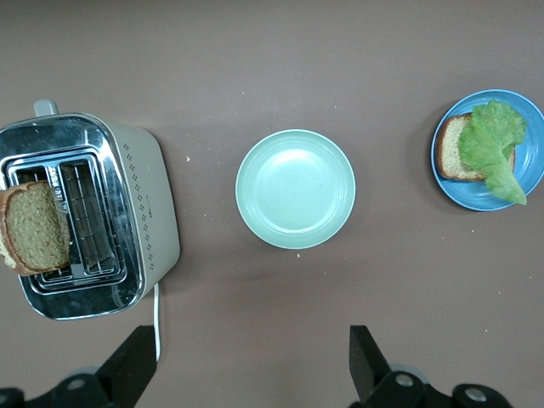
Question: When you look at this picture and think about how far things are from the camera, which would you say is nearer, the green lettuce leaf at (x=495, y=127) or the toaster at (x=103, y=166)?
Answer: the toaster

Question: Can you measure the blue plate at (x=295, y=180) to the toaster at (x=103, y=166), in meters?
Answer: 0.295 meters

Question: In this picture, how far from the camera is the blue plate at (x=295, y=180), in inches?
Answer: 22.1 inches

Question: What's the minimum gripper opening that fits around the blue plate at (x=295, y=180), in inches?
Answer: 7.8 inches

